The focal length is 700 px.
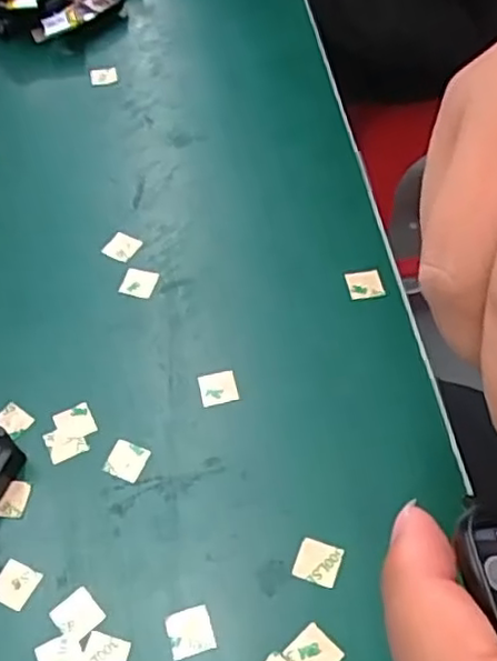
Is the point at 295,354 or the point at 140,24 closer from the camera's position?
the point at 295,354

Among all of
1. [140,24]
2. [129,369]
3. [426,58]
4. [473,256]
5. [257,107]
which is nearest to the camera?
[473,256]

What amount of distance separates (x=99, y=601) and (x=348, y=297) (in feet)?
0.559

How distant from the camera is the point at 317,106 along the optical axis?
426 mm

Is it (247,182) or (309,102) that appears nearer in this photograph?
(247,182)

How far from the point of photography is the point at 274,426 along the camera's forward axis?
0.286 meters

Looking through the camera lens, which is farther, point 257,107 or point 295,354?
point 257,107

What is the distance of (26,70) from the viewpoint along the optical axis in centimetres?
44.8

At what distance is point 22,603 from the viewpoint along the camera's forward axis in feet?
0.809

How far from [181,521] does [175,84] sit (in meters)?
0.269

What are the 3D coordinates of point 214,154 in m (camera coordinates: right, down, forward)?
(-0.019, -0.095, 0.390)

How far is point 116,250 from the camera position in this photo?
1.140 ft

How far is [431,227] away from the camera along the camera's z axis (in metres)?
0.150

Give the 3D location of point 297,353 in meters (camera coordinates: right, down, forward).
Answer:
(0.021, 0.010, 0.308)

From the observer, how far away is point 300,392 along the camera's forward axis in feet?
0.972

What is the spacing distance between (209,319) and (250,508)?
3.64 inches

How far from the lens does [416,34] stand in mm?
790

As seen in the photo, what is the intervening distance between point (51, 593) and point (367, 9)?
2.321 ft

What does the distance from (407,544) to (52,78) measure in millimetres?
389

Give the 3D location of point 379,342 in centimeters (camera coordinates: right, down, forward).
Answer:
(5.7, 0.6, 30.9)

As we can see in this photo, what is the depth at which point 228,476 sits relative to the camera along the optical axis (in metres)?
0.273

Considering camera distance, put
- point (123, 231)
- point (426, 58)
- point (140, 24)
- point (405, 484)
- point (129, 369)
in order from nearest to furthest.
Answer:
point (405, 484) → point (129, 369) → point (123, 231) → point (140, 24) → point (426, 58)

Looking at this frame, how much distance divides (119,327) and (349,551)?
142 millimetres
